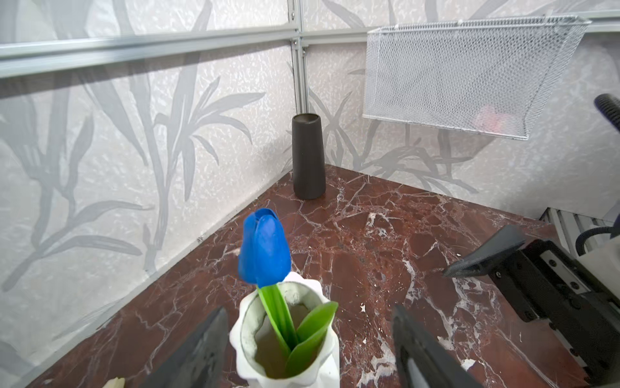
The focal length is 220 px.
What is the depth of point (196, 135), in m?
0.51
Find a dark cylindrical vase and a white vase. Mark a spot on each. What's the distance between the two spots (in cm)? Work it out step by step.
Dark cylindrical vase: pixel (308, 158), depth ≈ 56.5 cm
White vase: pixel (302, 291), depth ≈ 17.3 cm
Gap in the image plane ≈ 15.8 cm
Depth gap = 56.5 − 17.3 = 39.2 cm
Straight-line distance = √(gap in the image plane² + depth gap²) = √(15.8² + 39.2²) = 42.3 cm
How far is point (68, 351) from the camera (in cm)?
36.5
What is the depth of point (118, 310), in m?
0.43
